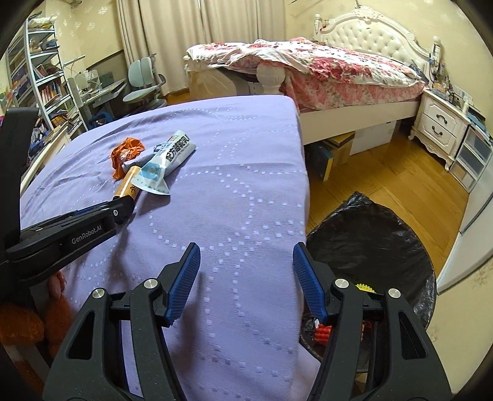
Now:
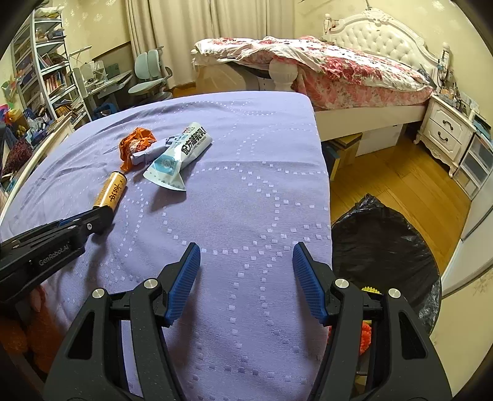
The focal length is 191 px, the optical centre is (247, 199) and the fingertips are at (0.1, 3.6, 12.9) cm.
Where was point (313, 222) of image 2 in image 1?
[285, 219]
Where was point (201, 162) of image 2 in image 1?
[185, 167]
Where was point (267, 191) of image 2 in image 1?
[243, 191]
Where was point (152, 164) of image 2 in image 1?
[140, 171]
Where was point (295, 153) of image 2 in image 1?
[273, 154]
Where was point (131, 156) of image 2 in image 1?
[122, 164]
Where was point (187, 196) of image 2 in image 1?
[171, 199]
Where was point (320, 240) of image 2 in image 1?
[292, 235]
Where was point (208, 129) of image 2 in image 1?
[192, 136]
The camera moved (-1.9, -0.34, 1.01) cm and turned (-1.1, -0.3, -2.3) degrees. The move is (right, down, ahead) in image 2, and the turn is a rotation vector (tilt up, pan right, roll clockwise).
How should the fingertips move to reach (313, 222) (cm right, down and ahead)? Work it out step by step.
Match in image 1: (285, 219)
Lens distortion: small
With the camera's turn undone = (285, 219) rotated by (1.1, 0.3, 2.3) degrees = (285, 217)
Parallax in x = 285 - 313 = -28 px
Pixels from centre = 285 - 247 = 38 px
Depth = (focal length * move right - pixels from centre * move ahead) / parallax = (191 * (-1.9) - 38 * 1.01) / (-28) = (-362.9 - 38.38) / (-28) = -401.28 / (-28) = 14.3 cm
Right of the camera ≈ 5.2 cm
Down from the camera ≈ 1.8 cm
From the fingertips = (right, down, depth) - fingertips = (5.2, 1.8, 14.3) - (0.1, 3.6, 12.9) = (5.1, -1.8, 1.4) cm
Is that point where the fingertips would close? no
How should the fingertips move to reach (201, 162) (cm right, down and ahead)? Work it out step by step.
Match in image 1: (185, 167)
Lens distortion: too large to triangulate
Depth by eye ≈ 19.6 cm
Right of the camera = (x - centre x) * depth / focal length = (201 - 247) * 19.6 / 191 = -4.7 cm
Down from the camera = (y - centre y) * depth / focal length = (162 - 199) * 19.6 / 191 = -3.8 cm
From the fingertips = (right, down, depth) - fingertips = (-4.7, -3.8, 19.6) - (0.1, 3.6, 12.9) = (-4.8, -7.4, 6.7) cm
Is that point where the fingertips would close? no
